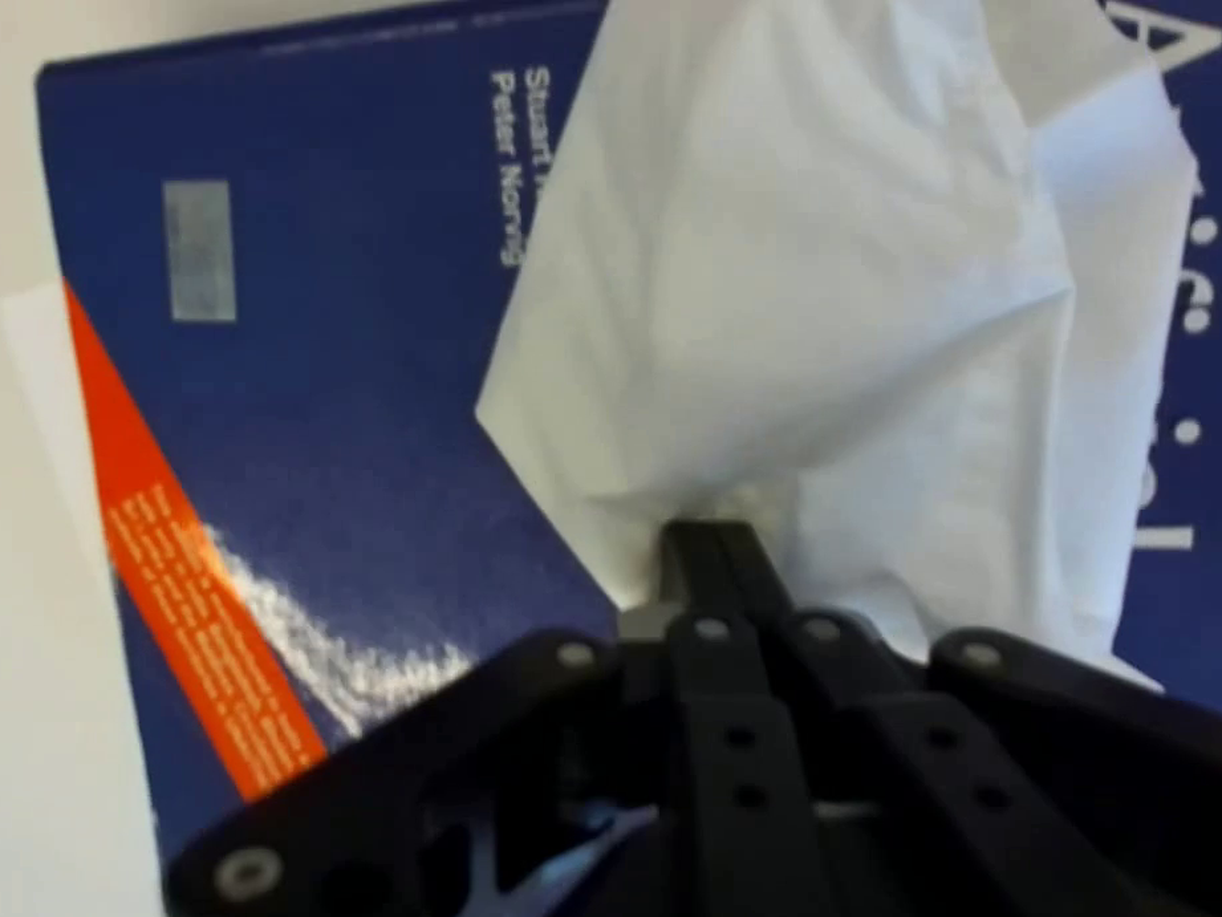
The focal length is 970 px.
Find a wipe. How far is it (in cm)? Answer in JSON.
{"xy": [831, 349], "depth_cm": 14.7}
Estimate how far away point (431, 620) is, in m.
0.19
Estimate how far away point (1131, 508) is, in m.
0.15
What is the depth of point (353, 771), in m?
0.10
